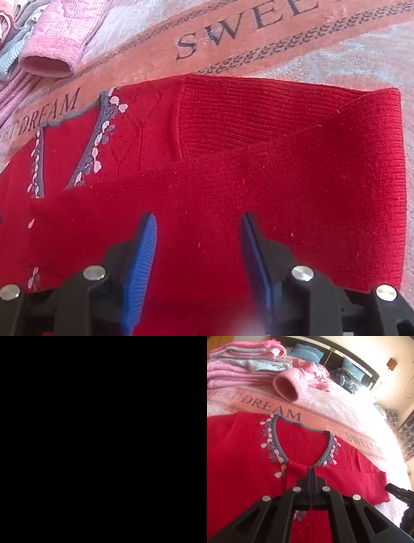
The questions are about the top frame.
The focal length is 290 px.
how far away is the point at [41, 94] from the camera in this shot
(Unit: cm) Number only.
47.1
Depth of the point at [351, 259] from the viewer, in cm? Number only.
12.1
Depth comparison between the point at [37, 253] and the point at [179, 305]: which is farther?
point at [37, 253]
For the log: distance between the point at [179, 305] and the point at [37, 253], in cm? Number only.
19.7
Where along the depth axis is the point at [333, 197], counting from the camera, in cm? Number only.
13.8
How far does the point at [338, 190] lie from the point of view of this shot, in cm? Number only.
13.7
